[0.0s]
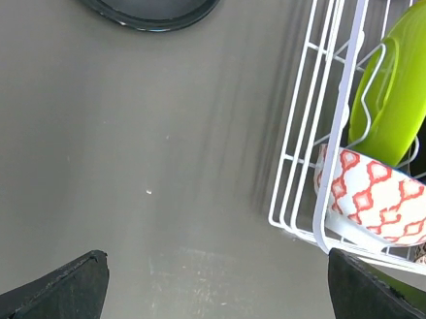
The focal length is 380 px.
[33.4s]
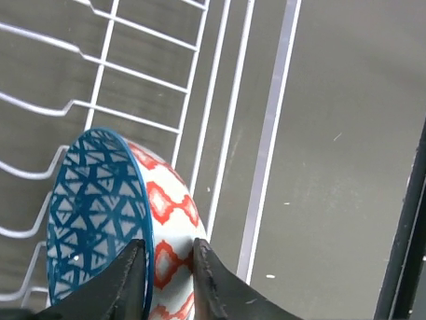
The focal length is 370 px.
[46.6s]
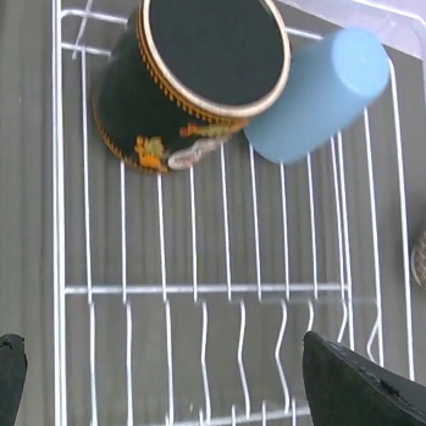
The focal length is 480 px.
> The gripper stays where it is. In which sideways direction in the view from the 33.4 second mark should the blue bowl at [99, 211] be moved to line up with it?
right
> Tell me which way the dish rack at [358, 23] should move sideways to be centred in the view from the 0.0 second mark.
left
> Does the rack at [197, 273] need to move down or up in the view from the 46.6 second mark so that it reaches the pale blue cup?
up
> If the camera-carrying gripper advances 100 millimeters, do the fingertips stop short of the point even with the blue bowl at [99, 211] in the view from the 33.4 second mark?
No.
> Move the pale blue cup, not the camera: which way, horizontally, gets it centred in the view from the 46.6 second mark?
left
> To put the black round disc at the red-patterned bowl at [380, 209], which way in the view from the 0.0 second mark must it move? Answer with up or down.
down
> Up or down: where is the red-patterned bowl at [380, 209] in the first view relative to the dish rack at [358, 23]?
down
